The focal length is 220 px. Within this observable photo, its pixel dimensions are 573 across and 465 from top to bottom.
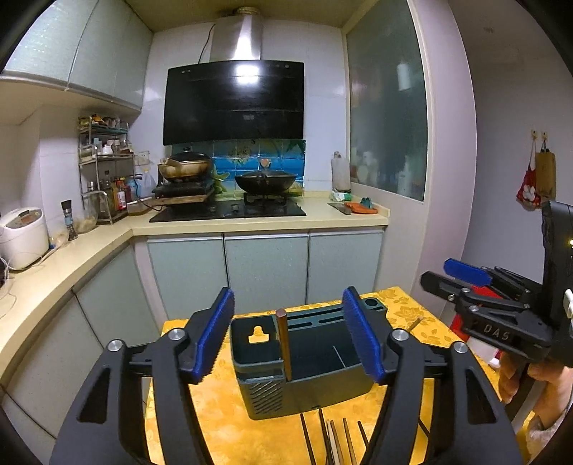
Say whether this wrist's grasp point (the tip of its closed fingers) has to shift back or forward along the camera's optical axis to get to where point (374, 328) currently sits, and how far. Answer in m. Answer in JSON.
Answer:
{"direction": "back", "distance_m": 0.049}

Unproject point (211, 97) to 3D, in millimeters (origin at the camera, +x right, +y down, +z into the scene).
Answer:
(-428, -799, 1026)

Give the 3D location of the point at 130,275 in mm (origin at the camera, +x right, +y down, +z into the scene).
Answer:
(-683, 167, 787)

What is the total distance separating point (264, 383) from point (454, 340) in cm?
44.8

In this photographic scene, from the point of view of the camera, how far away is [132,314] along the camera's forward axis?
0.751m

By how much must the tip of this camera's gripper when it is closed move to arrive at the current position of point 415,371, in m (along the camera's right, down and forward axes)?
(0.044, 0.010, -0.075)

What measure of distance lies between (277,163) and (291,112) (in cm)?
34.0

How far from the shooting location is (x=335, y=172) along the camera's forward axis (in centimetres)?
134.5

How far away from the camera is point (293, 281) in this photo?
1004mm

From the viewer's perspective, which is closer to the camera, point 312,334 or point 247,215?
point 312,334

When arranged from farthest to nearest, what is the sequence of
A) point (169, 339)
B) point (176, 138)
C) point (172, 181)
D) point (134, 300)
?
point (176, 138) → point (172, 181) → point (134, 300) → point (169, 339)

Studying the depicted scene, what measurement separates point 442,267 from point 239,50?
1606 millimetres

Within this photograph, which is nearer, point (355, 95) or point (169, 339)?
point (169, 339)

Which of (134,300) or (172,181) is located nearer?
(134,300)

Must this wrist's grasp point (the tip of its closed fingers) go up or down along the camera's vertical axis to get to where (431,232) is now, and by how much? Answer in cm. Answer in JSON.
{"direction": "up", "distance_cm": 5.5}

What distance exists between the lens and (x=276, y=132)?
1.165 m

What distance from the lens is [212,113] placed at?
106.1 centimetres

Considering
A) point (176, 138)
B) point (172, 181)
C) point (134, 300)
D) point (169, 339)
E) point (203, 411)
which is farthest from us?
point (176, 138)

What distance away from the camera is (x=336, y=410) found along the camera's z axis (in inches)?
10.37

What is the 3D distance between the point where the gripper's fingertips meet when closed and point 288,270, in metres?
0.856

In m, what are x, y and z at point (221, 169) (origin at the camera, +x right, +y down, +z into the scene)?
(-0.407, -0.427, 1.301)

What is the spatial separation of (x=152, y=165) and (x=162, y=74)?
65.6 cm

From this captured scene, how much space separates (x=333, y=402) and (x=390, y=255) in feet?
2.668

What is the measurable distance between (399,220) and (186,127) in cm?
121.7

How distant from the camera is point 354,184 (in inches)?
51.41

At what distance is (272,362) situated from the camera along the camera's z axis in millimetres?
198

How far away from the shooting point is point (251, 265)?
37.19 inches
